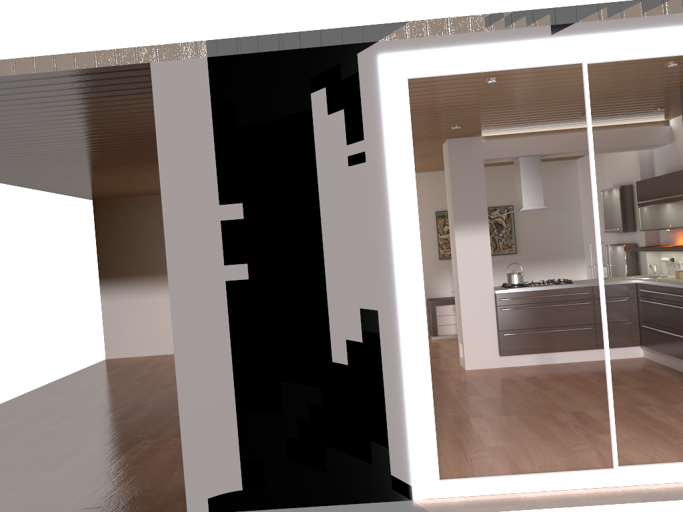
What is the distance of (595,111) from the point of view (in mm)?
5955

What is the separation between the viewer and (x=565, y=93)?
5093 millimetres

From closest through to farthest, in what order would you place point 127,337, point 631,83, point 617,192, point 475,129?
point 631,83
point 475,129
point 617,192
point 127,337

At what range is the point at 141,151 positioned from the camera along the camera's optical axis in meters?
6.13

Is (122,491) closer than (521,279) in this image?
Yes

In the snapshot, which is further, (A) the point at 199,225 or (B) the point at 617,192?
(B) the point at 617,192

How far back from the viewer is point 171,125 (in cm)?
351

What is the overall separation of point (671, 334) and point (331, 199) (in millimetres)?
4366

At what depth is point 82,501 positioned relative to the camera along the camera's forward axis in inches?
152

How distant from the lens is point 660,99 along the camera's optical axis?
5665 mm

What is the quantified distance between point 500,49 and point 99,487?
153 inches

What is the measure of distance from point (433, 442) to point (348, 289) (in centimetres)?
103

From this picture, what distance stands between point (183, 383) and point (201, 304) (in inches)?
18.9

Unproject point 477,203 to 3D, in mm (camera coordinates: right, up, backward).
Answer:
(1576, 616, -6869)

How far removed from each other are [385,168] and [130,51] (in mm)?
1663

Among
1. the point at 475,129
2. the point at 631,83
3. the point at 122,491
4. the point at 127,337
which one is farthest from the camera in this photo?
the point at 127,337

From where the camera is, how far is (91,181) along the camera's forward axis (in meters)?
7.88

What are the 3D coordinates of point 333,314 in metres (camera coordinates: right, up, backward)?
(-0.05, -0.34, -3.48)

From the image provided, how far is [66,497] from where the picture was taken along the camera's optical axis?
13.0 ft

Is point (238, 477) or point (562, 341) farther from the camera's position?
point (562, 341)

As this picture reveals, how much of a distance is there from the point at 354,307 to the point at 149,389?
467 centimetres

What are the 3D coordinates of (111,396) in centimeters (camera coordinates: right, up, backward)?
(-273, -167, -703)

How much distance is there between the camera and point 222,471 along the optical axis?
351 centimetres
